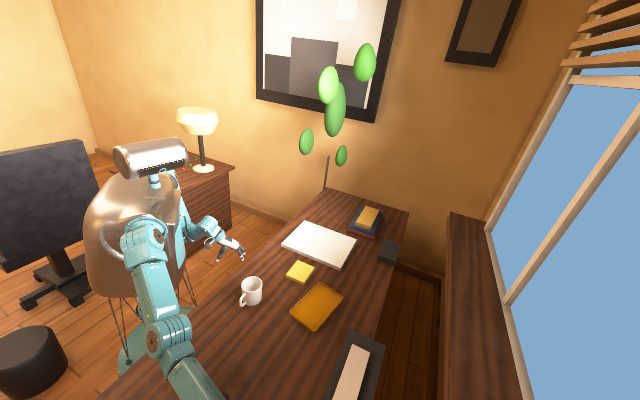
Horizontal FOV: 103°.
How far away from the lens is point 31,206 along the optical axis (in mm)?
1375

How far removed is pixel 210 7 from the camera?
2.26 metres

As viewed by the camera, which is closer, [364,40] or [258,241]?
[364,40]

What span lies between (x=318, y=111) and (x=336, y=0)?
0.76 meters

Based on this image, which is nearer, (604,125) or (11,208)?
(604,125)

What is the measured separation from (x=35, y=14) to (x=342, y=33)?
382.4 cm

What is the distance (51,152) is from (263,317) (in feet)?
4.84

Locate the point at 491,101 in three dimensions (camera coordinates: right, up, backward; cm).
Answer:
(114.9, 66.0, -170.1)

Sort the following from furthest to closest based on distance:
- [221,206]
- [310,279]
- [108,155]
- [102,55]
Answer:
[108,155]
[102,55]
[221,206]
[310,279]

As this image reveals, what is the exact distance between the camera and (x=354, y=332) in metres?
1.01

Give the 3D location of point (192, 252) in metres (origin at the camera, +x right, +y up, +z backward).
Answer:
(-1.162, -0.479, -2.316)

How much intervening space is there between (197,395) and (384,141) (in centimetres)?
195.7

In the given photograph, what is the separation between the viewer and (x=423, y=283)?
2.36m

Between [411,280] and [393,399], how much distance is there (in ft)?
3.47

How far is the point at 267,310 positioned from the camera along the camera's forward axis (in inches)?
42.18

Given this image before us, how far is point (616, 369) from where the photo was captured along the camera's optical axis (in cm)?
47.2

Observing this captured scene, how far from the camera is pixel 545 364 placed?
65.0 centimetres

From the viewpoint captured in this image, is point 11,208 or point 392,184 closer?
point 11,208

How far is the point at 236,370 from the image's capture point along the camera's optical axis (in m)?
0.86

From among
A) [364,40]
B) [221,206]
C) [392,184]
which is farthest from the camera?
[221,206]

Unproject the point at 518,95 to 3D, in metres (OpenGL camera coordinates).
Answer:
(1.275, 0.671, -1.632)

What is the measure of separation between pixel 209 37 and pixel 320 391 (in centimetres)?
285.0

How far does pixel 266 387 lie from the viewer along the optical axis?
32.56 inches
